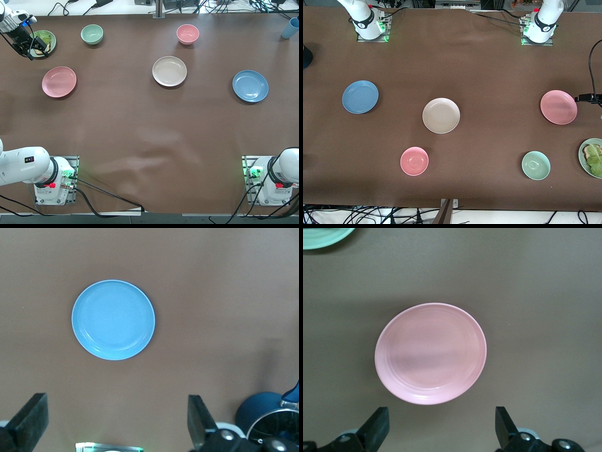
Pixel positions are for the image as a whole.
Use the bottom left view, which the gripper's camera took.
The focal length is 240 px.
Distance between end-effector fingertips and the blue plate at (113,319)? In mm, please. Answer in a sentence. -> The Euclidean distance from the gripper fingertips to the blue plate at (113,319) is 425 millimeters.
